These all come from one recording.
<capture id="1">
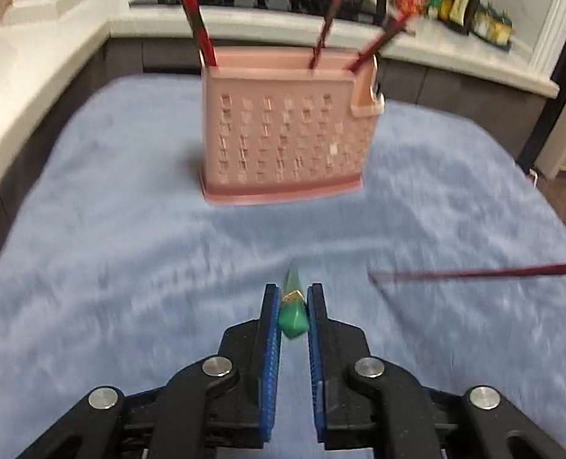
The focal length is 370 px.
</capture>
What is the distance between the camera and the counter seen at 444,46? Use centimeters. 87.9 centimetres from the camera.
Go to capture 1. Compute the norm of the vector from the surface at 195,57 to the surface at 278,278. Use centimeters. It comes to 65.9 centimetres.
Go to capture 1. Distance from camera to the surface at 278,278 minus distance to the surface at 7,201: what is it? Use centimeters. Estimated -6.2 centimetres.
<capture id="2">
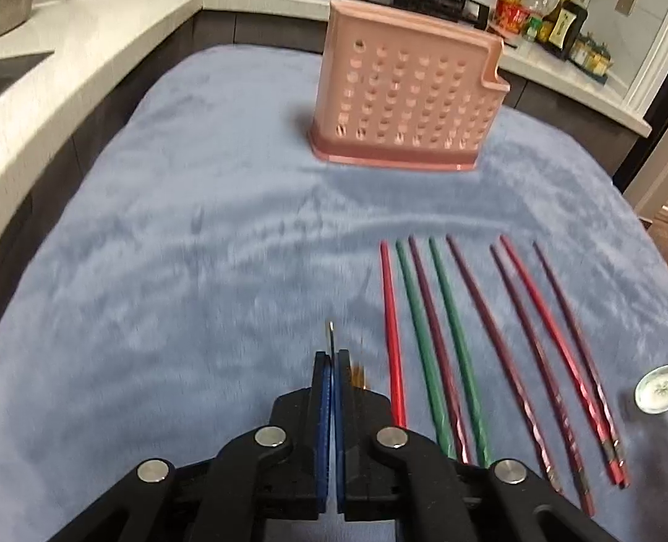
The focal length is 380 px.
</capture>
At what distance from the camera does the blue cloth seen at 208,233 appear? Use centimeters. 26.7 centimetres.
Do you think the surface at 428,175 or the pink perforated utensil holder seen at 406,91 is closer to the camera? The pink perforated utensil holder seen at 406,91 is closest.
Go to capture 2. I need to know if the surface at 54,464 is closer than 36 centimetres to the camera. Yes
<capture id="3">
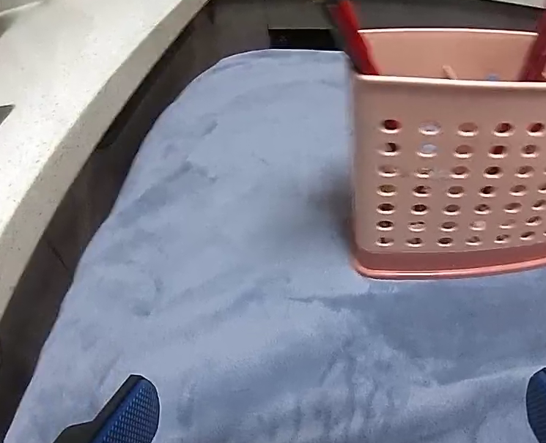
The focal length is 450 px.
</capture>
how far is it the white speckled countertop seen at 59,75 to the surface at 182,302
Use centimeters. approx 33.0 centimetres
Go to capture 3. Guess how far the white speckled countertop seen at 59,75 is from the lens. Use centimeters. About 45.7 centimetres.
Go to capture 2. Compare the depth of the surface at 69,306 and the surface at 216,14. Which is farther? Looks like the surface at 216,14.
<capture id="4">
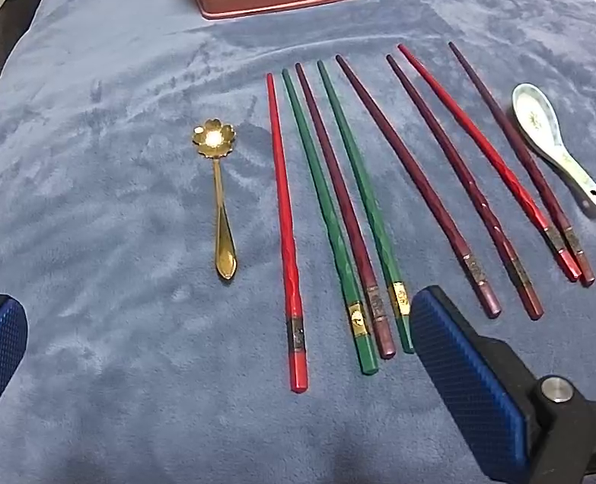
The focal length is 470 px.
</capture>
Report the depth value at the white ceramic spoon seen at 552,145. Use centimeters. 31.1 centimetres.
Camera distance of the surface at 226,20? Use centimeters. It's about 40.8 centimetres away.
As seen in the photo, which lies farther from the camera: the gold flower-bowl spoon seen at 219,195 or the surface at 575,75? The surface at 575,75, I'd say.
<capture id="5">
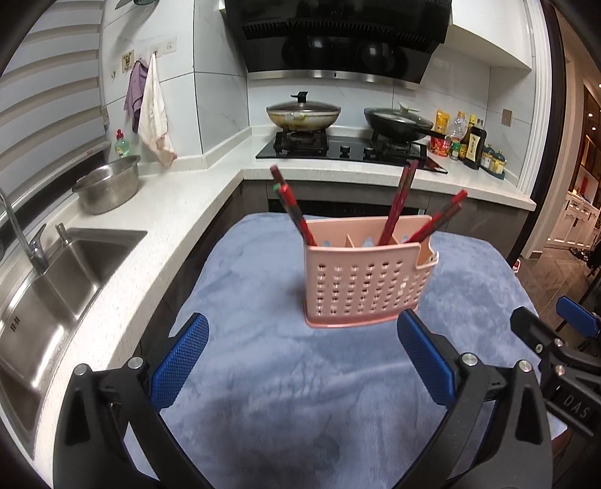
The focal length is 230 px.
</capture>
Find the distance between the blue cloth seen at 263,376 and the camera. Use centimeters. The depth is 26.1 centimetres.
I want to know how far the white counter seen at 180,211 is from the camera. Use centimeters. Roughly 51.0 centimetres from the viewpoint.
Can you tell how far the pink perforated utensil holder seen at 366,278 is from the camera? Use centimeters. Estimated at 27.1 centimetres.
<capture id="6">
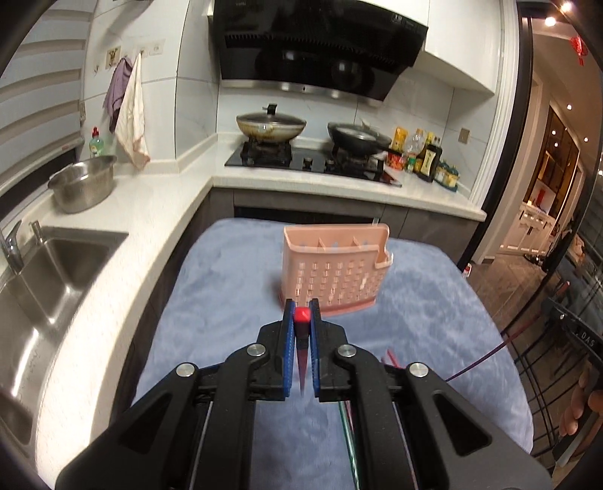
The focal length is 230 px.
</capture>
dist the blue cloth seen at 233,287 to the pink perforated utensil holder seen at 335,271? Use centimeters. About 20.4 centimetres.
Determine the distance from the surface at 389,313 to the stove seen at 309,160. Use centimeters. 70.4 centimetres
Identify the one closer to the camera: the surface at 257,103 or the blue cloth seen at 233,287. The blue cloth seen at 233,287, by the look of it.
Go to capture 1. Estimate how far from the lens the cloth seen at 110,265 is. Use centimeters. It's 31.2 centimetres away.
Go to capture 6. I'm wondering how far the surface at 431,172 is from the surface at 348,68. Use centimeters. Just about 71.9 centimetres.
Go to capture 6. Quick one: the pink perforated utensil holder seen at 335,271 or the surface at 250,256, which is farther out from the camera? That's the surface at 250,256.
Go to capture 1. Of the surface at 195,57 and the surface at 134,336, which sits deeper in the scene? The surface at 195,57 is the more distant one.
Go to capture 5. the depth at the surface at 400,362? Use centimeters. 26.7 centimetres, roughly.
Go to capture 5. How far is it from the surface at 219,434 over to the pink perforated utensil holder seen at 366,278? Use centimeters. It's about 26.4 centimetres.
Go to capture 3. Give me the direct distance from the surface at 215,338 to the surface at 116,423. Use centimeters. approx 19.1 centimetres
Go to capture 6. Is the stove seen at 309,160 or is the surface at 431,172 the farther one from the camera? The farther one is the surface at 431,172.
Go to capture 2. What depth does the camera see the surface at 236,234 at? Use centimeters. The camera is 27.1 centimetres from the surface at 236,234.
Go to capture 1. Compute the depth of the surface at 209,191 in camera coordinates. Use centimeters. Approximately 38.9 centimetres.
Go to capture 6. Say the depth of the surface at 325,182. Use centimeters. About 82.4 centimetres.
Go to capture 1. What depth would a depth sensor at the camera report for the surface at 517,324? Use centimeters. It's about 31.5 centimetres away.
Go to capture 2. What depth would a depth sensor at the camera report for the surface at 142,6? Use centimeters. About 49.3 centimetres from the camera.
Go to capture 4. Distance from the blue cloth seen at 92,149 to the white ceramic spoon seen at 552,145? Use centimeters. It comes to 34.0 centimetres.
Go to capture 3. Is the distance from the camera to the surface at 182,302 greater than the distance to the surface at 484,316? Yes
